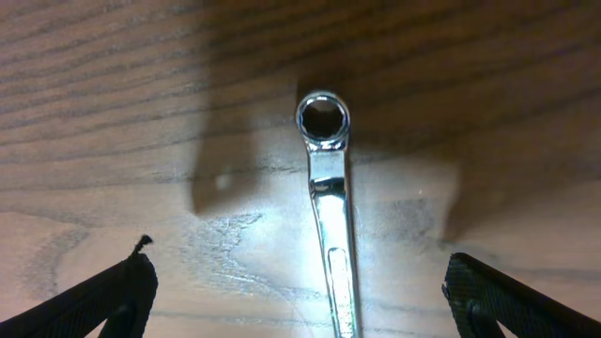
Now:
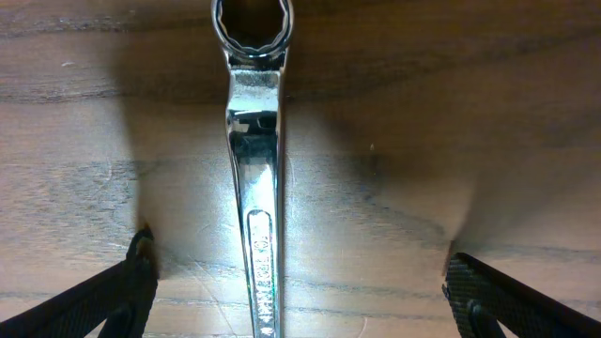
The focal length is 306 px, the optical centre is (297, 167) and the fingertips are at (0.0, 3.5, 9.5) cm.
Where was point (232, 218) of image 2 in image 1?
[316, 254]
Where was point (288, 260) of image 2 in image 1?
[362, 287]
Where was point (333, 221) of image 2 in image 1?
[396, 253]
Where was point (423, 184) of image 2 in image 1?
[468, 219]
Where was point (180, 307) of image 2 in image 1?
[277, 327]
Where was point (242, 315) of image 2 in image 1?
[327, 334]
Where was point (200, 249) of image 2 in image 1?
[292, 278]
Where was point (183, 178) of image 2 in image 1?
[279, 225]
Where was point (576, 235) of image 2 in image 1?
out of view
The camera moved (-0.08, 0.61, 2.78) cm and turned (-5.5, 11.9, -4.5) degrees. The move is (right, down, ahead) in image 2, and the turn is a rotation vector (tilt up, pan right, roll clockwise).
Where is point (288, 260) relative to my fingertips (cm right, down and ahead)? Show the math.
Match in image 1: (362, 287)
Lens distortion: small
With the camera's turn undone = (362, 287) rotated by (5.5, -11.9, 4.5) degrees = (289, 254)
Disparity in y = 254 - 260 = -6 px, too small to triangulate
Depth by eye ≈ 9.7 cm
Right of the camera = (x - centre x) · depth / focal length = (288 - 297) · 9.7 / 306 = -0.3 cm
Down from the camera = (y - centre y) · depth / focal length = (260 - 167) · 9.7 / 306 = 2.9 cm
Offset = (right, down, depth) - fingertips = (-0.3, 2.9, 9.7) - (0.0, 3.5, 9.5) = (-0.3, -0.6, 0.2) cm
Is that point where the fingertips would close? yes
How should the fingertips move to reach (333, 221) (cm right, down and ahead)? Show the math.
Match in image 1: (396, 253)
Lens distortion: small, but the parallax is too slight for a reliable depth
Depth by eye ≈ 8.9 cm
Right of the camera = (x - centre x) · depth / focal length = (333 - 297) · 8.9 / 306 = 1.0 cm
Down from the camera = (y - centre y) · depth / focal length = (221 - 167) · 8.9 / 306 = 1.6 cm
Offset = (right, down, depth) - fingertips = (1.0, 1.6, 8.9) - (0.0, 3.5, 9.5) = (1.0, -1.9, -0.6) cm
Is that point where the fingertips would close? no
